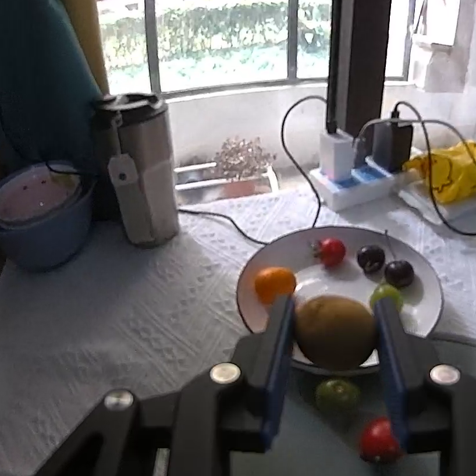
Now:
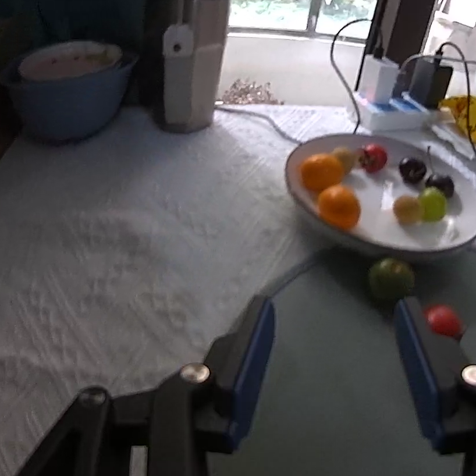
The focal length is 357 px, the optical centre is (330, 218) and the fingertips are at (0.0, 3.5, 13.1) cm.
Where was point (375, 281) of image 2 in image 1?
[320, 401]
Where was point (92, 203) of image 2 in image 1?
[77, 335]
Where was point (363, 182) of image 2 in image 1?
[321, 282]
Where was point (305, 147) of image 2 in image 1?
[260, 256]
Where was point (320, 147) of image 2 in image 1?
[273, 256]
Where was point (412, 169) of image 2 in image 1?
[368, 261]
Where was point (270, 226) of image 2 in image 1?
[231, 345]
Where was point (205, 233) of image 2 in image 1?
[173, 358]
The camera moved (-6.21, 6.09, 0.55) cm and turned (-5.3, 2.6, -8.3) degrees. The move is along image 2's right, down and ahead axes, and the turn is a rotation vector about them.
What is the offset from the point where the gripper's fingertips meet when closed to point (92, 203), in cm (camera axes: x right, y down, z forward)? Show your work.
Same point in image 1: (77, 335)
Lens distortion: too large to triangulate
Estimated depth: about 24.8 cm
Right of the camera: about -19.7 cm
Down from the camera: about -1.3 cm
From the fingertips = (right, down, depth) - fingertips = (-19.7, -1.3, 24.8) - (0.0, 3.5, 13.1) = (-19.7, -4.8, 11.7) cm
Is that point where the fingertips would close? no
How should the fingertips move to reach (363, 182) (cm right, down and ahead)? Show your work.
Same point in image 1: (321, 282)
Lens distortion: small
Without the rotation = (321, 282) rotated by (5.3, -2.6, 8.3) degrees = (298, 246)
Parallax in x = 298 - 363 = -65 px
Pixels from centre = 298 - 330 = -32 px
Depth = (focal length * move right - pixels from centre * move ahead) / parallax = (357 * (-6.21) - (-32) * 0.55) / (-65) = (-2216.97 - (-17.6)) / (-65) = -2199.37 / (-65) = 33.8 cm
Right of the camera = (x - centre x) * depth / focal length = (363 - 330) * 33.8 / 357 = 3.1 cm
Down from the camera = (y - centre y) * depth / focal length = (182 - 218) * 33.8 / 357 = -3.4 cm
From the fingertips = (right, down, depth) - fingertips = (3.1, -3.4, 33.8) - (0.0, 3.5, 13.1) = (3.1, -6.9, 20.7) cm
Is that point where the fingertips would close? no
